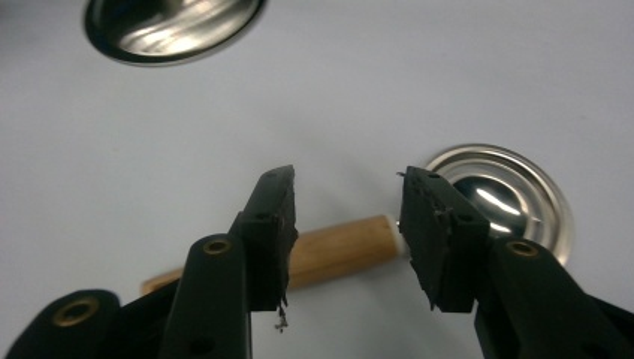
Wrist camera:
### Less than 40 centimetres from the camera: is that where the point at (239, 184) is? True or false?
True.

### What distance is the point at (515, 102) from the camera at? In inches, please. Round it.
8 inches from the camera.

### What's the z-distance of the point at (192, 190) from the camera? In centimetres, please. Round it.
I'd estimate 18 centimetres.

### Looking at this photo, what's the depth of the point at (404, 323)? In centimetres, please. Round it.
Somewhere near 15 centimetres.

